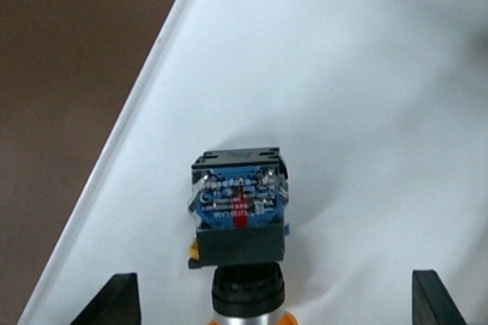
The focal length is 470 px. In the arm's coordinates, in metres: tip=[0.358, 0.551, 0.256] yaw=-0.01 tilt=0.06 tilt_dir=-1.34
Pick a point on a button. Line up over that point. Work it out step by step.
Button: pixel (239, 234)
Where the gripper would land: (277, 262)
Error right in the image ≈ -0.014 m
Error up in the image ≈ 0.012 m
Image right, in the arm's axes = (cos(yaw), sin(yaw)) = (cos(-0.01), sin(-0.01)) = (1.000, -0.010)
Image up, in the arm's axes = (-sin(yaw), cos(yaw)) = (0.010, 1.000)
Move = error right · image right + error up · image up = -0.014 · (1.000, -0.010) + 0.012 · (0.010, 1.000) = (-0.014, 0.012) m
Target = tip + move = (0.358, 0.551) + (-0.014, 0.012) = (0.344, 0.563) m
Distance to move = √((-0.014)² + 0.012²) = 0.018 m
Lined up to begin with (within 0.02 m)? 0.018 < 0.02, so yes
